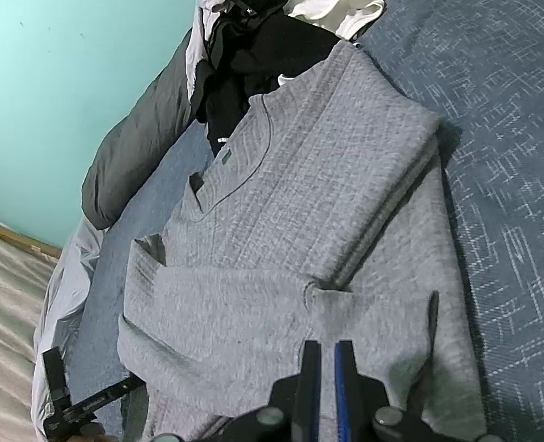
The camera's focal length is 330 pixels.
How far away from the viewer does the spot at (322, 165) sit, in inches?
Roughly 10.5 inches from the viewpoint.
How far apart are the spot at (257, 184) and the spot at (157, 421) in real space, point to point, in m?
Estimated: 0.274 meters.
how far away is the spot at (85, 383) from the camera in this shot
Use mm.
705 millimeters from the camera.
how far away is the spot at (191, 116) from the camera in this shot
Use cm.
It's 90.7 centimeters away.
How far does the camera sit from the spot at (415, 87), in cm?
It's 23.8 centimeters away.
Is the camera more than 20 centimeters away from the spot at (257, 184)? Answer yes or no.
Yes.
